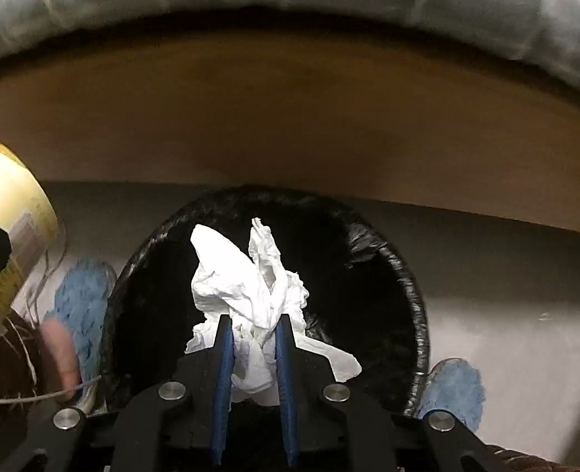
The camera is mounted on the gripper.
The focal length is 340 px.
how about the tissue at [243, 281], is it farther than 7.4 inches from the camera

no

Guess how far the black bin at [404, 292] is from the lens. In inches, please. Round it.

around 11 inches

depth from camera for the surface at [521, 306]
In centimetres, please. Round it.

around 50 centimetres

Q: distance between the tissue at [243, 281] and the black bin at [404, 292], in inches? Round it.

around 8 inches

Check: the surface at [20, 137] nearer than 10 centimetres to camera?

no

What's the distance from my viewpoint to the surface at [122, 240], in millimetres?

around 553 millimetres

